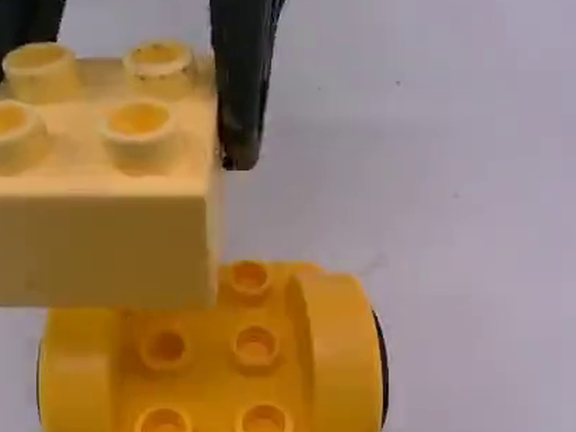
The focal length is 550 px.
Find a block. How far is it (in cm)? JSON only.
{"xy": [73, 199], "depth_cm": 6.0}
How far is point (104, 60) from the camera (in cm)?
7.7
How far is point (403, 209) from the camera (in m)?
0.160
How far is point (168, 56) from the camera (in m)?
0.073
